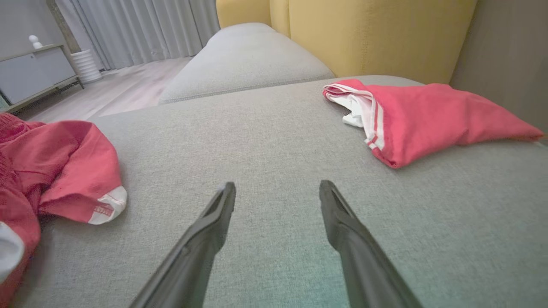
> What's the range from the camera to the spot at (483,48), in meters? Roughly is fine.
0.50 meters from the camera.
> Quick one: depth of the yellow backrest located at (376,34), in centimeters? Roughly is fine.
Maybe 51 centimeters.
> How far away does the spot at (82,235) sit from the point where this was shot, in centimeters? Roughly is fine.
It's about 18 centimeters away.
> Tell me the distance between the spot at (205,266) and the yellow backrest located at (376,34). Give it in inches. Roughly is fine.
My estimate is 25 inches.
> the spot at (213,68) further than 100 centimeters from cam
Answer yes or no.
No.
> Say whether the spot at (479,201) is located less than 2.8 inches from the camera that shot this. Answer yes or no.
No.
